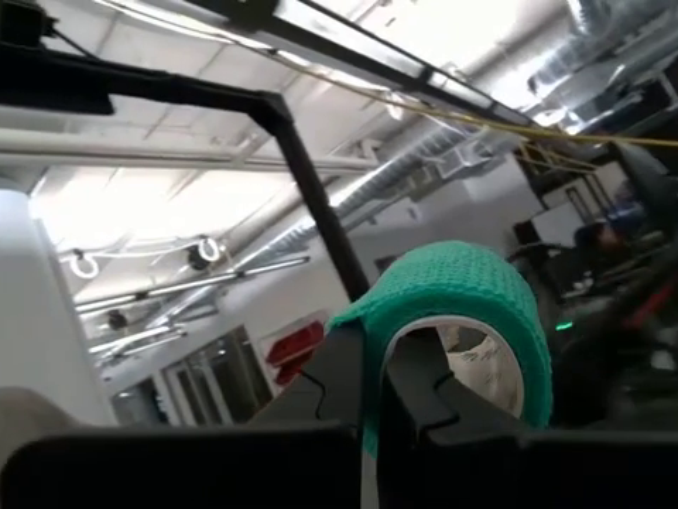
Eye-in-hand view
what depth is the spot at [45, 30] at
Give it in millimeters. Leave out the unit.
473

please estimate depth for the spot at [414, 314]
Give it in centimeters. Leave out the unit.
9.9

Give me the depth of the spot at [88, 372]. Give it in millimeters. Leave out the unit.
2632

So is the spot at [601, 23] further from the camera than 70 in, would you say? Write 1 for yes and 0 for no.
1

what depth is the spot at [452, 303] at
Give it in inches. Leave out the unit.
3.9

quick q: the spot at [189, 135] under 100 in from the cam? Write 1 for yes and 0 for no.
0

